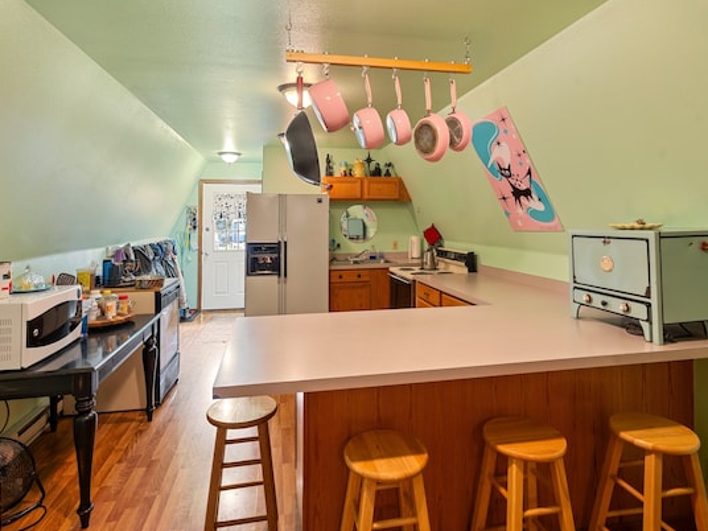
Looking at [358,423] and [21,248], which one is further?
[21,248]

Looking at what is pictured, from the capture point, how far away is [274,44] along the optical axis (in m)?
2.05

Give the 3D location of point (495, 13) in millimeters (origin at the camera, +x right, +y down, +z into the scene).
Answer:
(601, -1063, 1724)

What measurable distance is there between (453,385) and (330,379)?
0.63 m

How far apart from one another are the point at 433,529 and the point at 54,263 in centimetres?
295

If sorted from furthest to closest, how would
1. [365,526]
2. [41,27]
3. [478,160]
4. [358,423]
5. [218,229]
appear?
[218,229] > [478,160] > [41,27] > [358,423] > [365,526]

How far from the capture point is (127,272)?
364 centimetres

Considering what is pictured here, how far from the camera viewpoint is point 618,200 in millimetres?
2009

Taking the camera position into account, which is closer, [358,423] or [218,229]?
[358,423]

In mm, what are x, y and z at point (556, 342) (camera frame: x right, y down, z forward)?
(750, 285, 1512)

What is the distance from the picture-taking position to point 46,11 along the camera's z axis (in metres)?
1.77

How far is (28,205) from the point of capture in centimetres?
237

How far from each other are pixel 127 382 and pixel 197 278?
12.0 ft

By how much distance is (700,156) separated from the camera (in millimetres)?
1512

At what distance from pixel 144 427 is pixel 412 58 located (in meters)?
2.91

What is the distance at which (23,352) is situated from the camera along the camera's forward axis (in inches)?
72.0

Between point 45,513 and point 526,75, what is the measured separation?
3201mm

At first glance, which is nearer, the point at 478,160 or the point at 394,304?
the point at 478,160

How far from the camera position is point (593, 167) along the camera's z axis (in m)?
2.03

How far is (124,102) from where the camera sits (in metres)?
2.84

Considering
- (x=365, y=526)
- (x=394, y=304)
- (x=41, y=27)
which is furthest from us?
(x=394, y=304)

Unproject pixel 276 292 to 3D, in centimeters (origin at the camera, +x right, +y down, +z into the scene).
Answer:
(-80, 28, 429)

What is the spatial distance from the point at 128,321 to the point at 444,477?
2.19 meters
